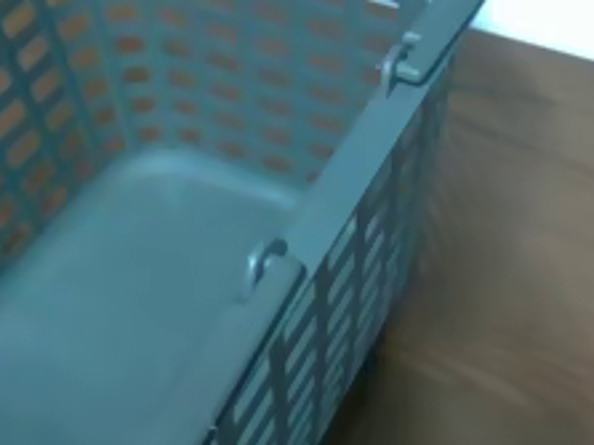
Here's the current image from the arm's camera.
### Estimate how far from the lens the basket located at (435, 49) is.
0.310 m

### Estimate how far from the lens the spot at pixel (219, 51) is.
0.556 m

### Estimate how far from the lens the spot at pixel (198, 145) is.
0.622 m

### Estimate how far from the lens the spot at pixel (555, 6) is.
0.717 m

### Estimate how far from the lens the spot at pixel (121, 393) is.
0.517 m

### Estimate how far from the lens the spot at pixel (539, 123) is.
0.681 m

